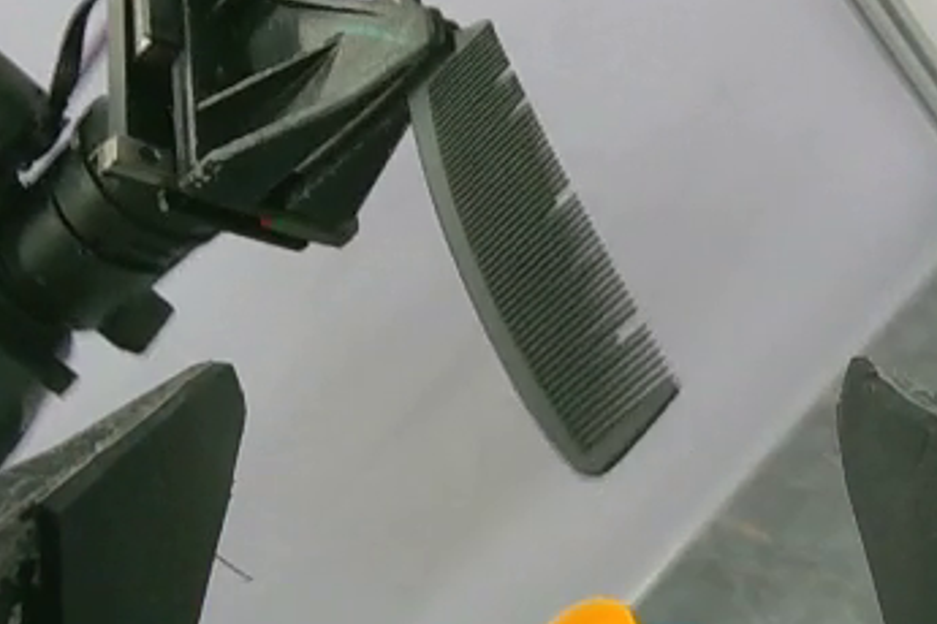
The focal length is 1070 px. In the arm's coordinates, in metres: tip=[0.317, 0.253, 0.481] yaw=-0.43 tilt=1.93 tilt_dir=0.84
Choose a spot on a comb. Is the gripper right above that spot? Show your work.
Comb: at (593, 378)
Where the gripper would land: below the picture
Gap right in the picture ≈ -0.012 m
Gap up in the picture ≈ 0.058 m
Picture right, in the arm's axes = (cos(yaw), sin(yaw)) = (cos(-0.43), sin(-0.43)) = (0.909, -0.417)
Picture up, in the arm's axes = (-sin(yaw), cos(yaw)) = (0.417, 0.909)
Move = gap right × picture right + gap up × picture up = -0.012 × (0.909, -0.417) + 0.058 × (0.417, 0.909) = (0.013, 0.058) m
Target = tip + move = (0.317, 0.253) + (0.013, 0.058) = (0.330, 0.311) m
Distance to move = √(0.013² + 0.058²) = 0.059 m
Lined up (within 0.02 m)? 0.059 ≥ 0.02, so no
